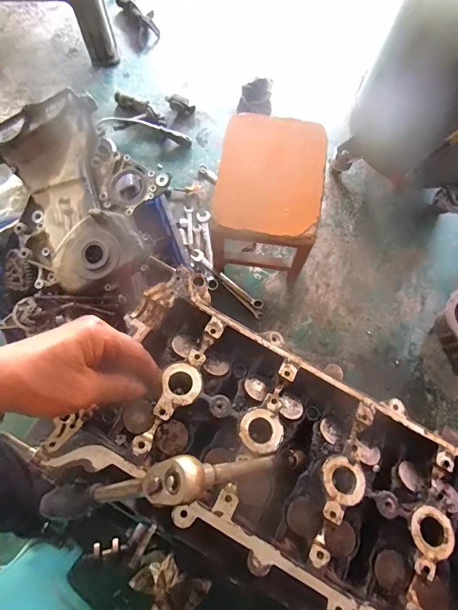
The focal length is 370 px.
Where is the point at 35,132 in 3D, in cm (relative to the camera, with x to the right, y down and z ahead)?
(-39.2, -35.0, 75.3)

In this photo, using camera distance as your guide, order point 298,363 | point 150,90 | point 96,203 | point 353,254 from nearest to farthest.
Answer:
point 298,363 < point 96,203 < point 353,254 < point 150,90

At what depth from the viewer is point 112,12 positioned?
1200 millimetres

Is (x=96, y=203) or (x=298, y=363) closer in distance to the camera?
(x=298, y=363)

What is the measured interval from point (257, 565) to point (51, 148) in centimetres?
80.4

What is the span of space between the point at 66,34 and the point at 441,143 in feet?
3.768

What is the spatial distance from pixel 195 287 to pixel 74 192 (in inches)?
19.29

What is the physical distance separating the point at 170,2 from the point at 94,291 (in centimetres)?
107.9

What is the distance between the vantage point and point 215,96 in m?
1.142

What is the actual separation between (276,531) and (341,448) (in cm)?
9.6

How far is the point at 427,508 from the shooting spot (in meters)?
0.342

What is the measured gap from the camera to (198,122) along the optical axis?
109.1 cm

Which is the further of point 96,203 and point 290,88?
point 290,88

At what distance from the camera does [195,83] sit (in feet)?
3.736

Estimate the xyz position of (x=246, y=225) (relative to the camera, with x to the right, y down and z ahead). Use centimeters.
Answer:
(3.6, -16.4, 76.4)

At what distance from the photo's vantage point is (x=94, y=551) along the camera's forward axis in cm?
72.9

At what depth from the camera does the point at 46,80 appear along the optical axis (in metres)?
1.121

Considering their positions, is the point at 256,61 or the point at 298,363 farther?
the point at 256,61

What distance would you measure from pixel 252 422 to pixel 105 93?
1.106 m

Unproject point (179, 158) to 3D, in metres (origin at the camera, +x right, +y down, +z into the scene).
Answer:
(-0.142, -0.420, 1.065)

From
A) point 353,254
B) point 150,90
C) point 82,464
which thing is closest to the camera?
point 82,464

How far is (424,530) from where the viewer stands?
336 millimetres

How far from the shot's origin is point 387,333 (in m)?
0.934
